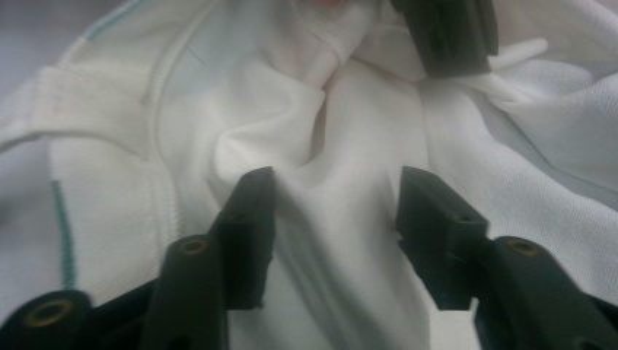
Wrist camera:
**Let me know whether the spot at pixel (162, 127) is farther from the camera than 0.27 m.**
no

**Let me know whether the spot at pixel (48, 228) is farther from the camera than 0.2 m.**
no

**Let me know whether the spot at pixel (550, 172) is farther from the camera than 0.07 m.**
yes

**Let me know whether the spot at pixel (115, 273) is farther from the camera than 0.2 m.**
no

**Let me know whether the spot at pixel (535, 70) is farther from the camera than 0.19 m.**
no

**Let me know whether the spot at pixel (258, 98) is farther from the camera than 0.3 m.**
no

